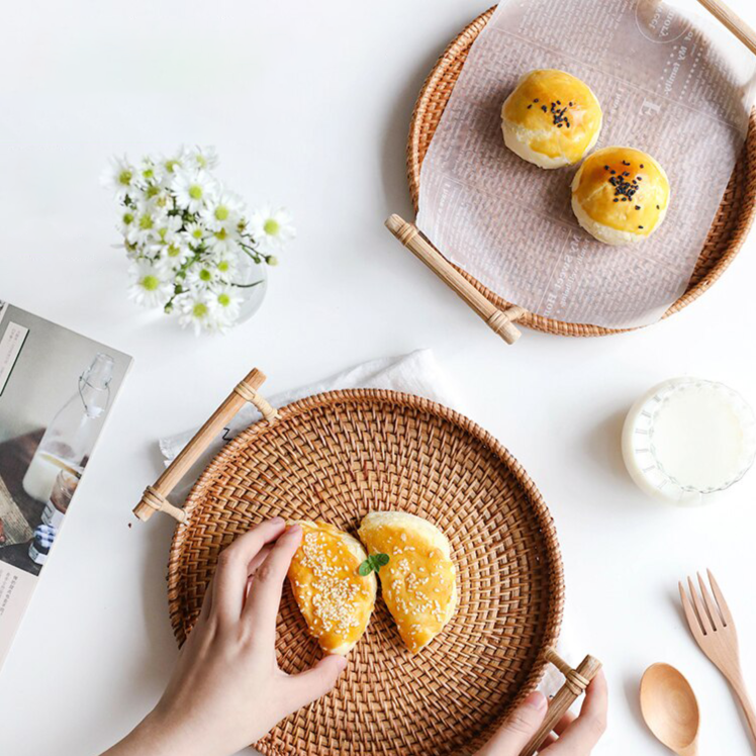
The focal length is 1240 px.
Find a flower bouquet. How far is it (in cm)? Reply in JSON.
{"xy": [192, 237], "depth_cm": 63.2}
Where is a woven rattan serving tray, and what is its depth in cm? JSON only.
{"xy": [711, 252], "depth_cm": 76.2}
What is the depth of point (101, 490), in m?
0.77
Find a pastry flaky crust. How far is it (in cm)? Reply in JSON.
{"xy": [413, 573], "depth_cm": 72.4}
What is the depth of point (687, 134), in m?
0.76
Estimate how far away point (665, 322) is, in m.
0.78
